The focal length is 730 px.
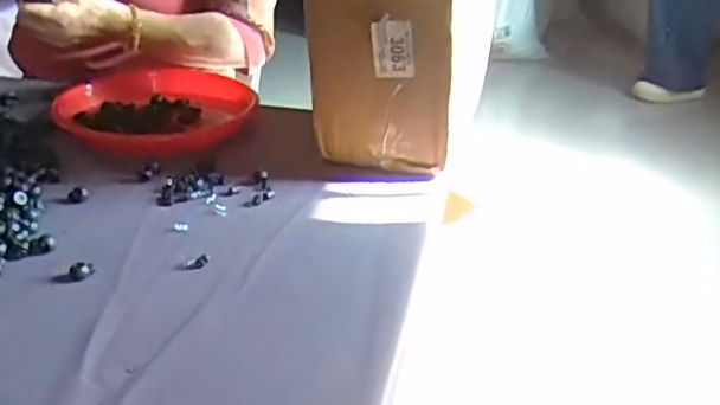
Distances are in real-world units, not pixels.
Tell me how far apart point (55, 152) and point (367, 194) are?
34.8 cm

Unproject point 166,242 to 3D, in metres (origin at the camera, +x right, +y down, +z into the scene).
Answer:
(-0.175, 0.036, 0.655)

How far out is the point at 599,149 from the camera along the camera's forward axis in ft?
7.588

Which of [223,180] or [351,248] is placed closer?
[351,248]

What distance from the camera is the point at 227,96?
3.122 ft

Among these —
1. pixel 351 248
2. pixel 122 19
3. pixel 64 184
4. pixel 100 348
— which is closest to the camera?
pixel 100 348

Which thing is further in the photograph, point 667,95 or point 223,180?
point 667,95

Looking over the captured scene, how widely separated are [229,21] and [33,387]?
609 mm

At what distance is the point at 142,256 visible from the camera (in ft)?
2.055

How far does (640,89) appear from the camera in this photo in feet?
8.052

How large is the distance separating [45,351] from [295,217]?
27.2 cm

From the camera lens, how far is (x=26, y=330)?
0.527 meters

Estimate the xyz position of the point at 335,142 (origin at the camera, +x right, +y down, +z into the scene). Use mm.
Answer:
(-28, -69, 838)

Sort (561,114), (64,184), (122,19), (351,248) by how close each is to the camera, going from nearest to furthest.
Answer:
(351,248) → (64,184) → (122,19) → (561,114)

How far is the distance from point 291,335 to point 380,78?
0.302 metres

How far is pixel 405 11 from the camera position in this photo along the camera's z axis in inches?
27.94

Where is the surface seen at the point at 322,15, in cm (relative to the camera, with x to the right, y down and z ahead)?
(-3.8, -19.1, 74.4)

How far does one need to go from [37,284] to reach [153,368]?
153 millimetres

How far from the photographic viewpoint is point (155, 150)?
2.592 ft

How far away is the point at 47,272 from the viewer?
60.3cm

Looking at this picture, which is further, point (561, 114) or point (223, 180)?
point (561, 114)

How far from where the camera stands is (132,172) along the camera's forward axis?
761mm

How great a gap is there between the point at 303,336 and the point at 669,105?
7.698ft
